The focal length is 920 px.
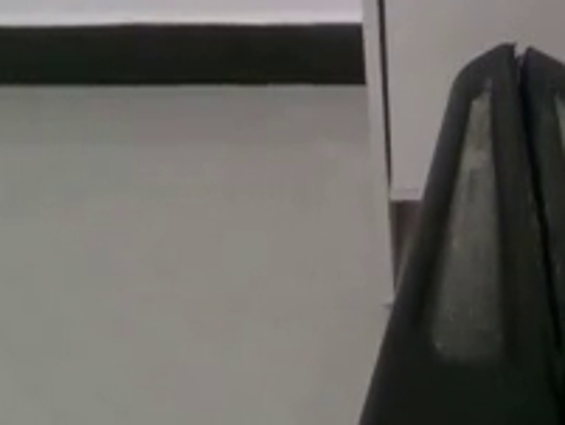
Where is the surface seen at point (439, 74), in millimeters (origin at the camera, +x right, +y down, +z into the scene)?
(81, -71, 464)

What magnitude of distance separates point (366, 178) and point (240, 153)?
102 millimetres

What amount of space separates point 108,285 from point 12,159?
0.486 ft

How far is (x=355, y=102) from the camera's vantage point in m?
0.745

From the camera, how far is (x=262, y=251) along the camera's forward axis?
67.5cm

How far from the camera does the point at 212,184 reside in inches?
28.18

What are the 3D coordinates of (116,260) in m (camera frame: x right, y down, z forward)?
(-0.115, 0.032, 0.686)

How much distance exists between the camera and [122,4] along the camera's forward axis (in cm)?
72.6

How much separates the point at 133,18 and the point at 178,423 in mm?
315

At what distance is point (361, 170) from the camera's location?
0.706 m

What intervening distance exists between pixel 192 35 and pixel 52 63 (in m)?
0.118

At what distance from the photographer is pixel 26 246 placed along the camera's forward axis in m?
0.702

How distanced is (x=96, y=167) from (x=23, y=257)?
8.7 centimetres

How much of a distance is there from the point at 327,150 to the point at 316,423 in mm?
219

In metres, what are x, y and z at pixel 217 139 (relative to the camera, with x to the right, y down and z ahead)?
(-0.049, -0.059, 0.739)

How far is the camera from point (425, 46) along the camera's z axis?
450 mm

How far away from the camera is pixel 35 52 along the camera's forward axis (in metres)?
0.756

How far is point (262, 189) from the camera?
706mm
